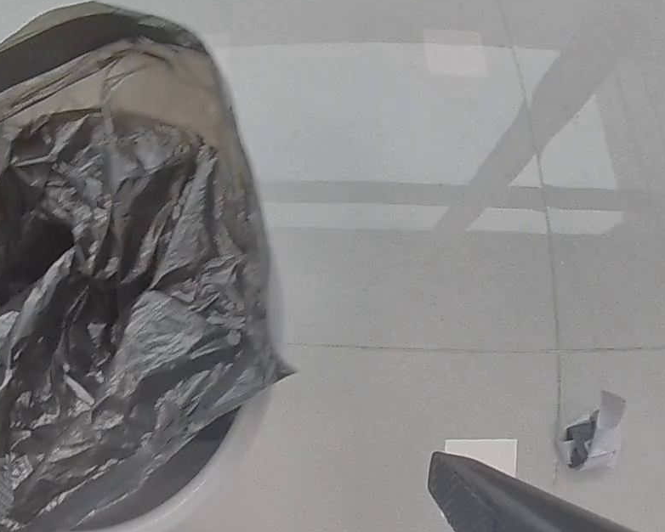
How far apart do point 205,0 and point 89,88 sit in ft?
1.370

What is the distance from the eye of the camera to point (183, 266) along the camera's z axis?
181mm

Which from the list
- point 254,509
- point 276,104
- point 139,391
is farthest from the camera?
point 276,104

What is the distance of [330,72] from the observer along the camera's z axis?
1.575ft

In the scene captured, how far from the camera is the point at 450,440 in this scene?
0.403 meters

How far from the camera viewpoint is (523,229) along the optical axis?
1.469 ft

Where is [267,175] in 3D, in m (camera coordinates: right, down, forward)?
(-0.067, -0.095, 0.452)

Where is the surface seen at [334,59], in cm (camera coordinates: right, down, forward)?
(1.0, -23.7, 48.4)

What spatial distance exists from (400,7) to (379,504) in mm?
550

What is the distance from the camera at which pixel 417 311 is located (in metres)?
0.427

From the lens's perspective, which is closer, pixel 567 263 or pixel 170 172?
pixel 170 172

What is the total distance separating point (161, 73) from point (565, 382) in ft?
1.436

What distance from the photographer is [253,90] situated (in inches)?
18.67

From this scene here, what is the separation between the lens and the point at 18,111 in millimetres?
177

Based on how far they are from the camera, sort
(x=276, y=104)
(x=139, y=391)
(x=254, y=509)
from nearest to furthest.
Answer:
(x=139, y=391) → (x=254, y=509) → (x=276, y=104)

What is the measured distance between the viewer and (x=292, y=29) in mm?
493

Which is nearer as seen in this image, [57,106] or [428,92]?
[57,106]

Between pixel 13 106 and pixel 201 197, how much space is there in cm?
11.7

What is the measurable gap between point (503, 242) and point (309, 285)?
0.656 feet

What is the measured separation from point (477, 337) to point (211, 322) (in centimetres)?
31.7

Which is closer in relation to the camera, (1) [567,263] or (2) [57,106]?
(2) [57,106]

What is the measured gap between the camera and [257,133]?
462 mm

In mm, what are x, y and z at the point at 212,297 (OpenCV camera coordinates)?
(-49, 13, 176)
